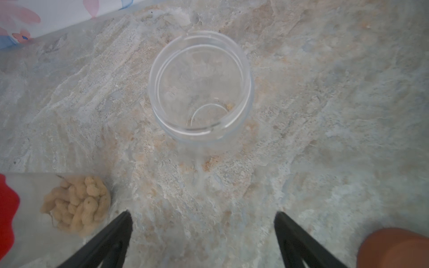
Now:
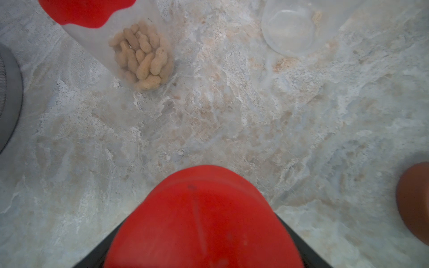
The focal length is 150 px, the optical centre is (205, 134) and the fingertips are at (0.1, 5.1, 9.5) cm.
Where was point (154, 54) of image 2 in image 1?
[83, 207]
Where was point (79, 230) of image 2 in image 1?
out of view
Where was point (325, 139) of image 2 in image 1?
[269, 232]
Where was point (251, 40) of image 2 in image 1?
[177, 143]
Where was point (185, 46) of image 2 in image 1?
[120, 168]
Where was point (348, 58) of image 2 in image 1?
[270, 135]
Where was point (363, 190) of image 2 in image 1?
out of view
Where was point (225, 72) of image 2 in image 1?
[160, 185]
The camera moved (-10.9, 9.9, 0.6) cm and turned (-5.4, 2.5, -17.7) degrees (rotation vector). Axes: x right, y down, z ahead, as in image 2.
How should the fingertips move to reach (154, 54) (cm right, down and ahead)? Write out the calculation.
Match in image 1: (83, 207)
Lens distortion: small, but non-square pixels can throw off triangulation
Depth by eye ≈ 15.6 cm
Right of the camera ≈ -5.2 cm
Down from the camera ≈ -7.7 cm
From the fingertips = (right, down, depth) - fingertips = (-5.2, -7.7, 15.6) - (0.1, 5.1, 9.5) = (-5.3, -12.8, 6.1) cm
Between the fingers? no
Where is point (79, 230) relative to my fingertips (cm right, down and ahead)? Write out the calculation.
Match in image 1: out of view, so can't triangulate
Depth by eye ≈ 17.5 cm
Right of the camera ≈ -14.6 cm
Down from the camera ≈ 10.5 cm
From the fingertips = (right, down, depth) - fingertips = (-14.6, 10.5, 17.5) - (0.1, 5.1, 9.5) = (-14.7, 5.4, 8.0) cm
Between the fingers? no
